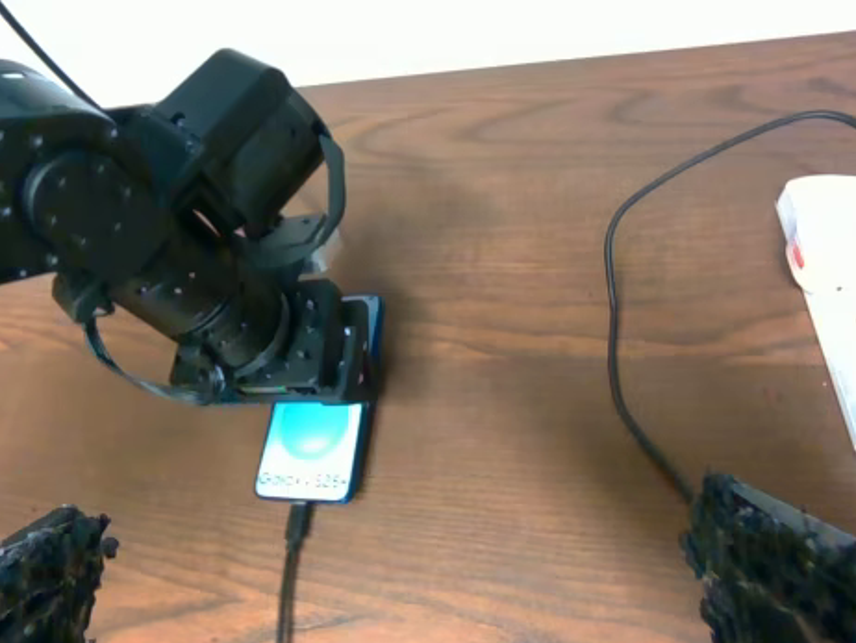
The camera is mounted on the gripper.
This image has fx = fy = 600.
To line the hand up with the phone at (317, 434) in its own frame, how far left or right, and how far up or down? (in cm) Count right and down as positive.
[-3.8, 15.8]
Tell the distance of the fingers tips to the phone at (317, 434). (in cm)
30.9
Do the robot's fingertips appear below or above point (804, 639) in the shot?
above
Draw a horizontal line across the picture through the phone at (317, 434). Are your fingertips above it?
no
